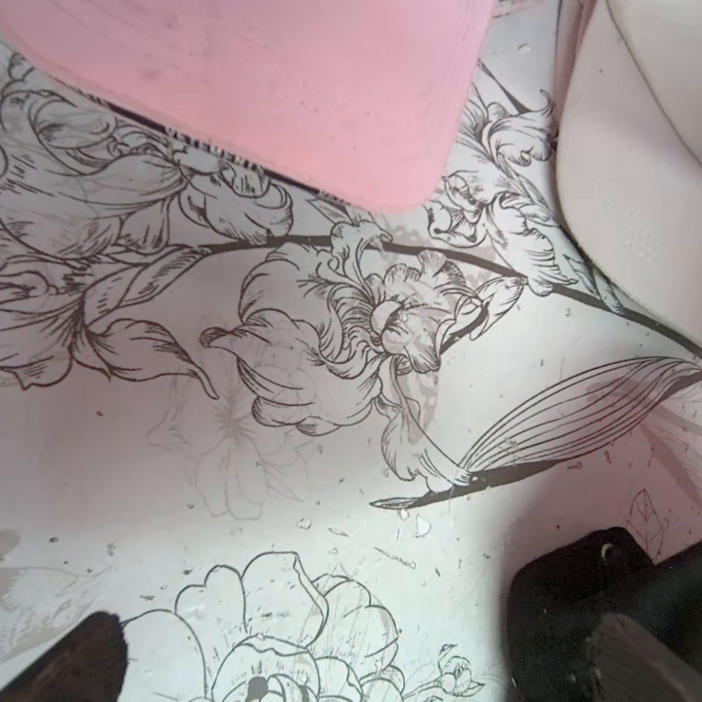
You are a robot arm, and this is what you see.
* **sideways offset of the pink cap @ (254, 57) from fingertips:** 28 millimetres to the left.
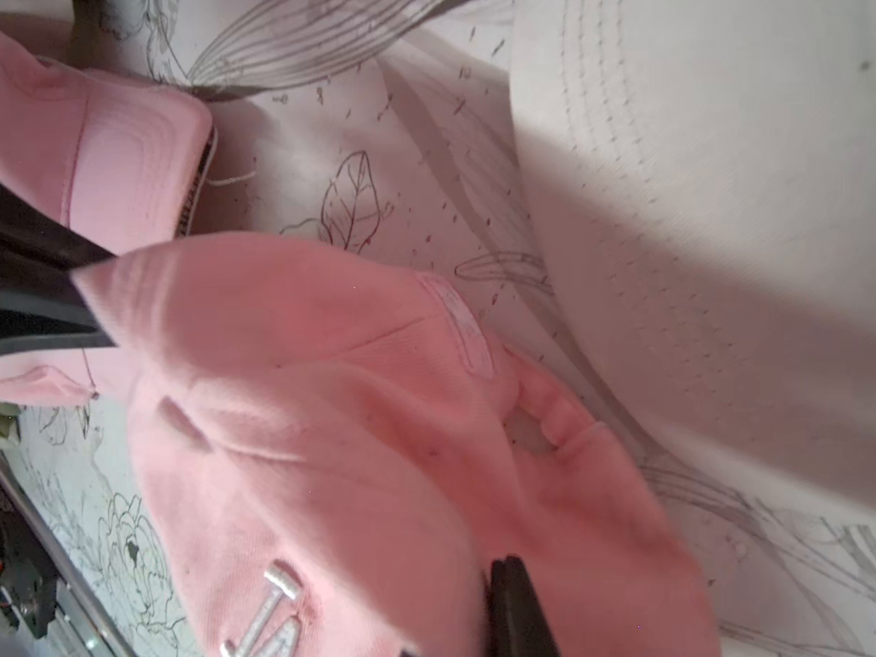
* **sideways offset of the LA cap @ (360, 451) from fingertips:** 22 millimetres to the left.
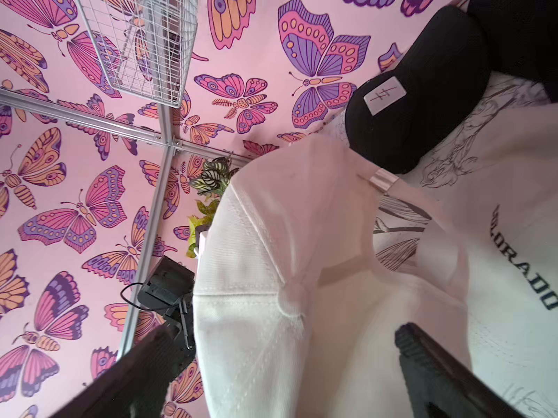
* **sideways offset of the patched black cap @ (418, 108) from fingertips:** 175 millimetres to the right.
